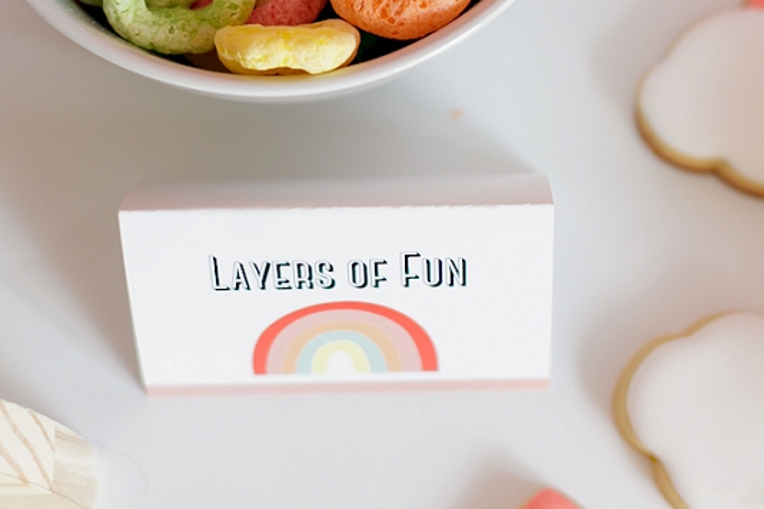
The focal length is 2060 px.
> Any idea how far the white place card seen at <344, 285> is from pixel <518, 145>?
6.6 centimeters
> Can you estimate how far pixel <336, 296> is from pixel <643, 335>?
7.2 centimeters
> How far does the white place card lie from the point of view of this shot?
43.1 centimeters
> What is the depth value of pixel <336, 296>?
43.3 centimeters
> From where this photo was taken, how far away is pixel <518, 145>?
47.8 centimeters
